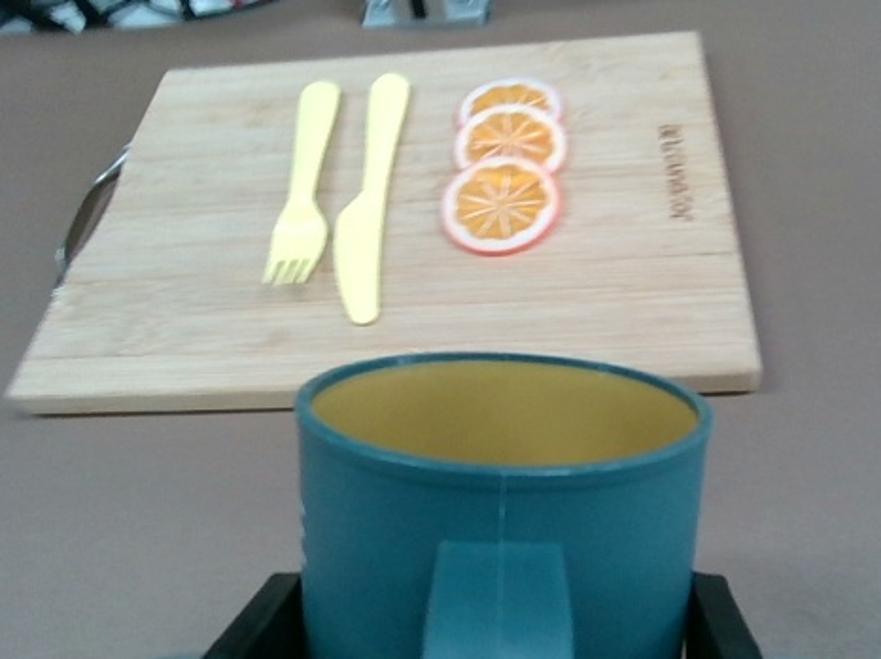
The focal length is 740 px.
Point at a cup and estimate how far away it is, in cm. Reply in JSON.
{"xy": [501, 503], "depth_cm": 10.6}
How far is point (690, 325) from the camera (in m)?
0.310
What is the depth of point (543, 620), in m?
0.099
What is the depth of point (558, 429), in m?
0.167
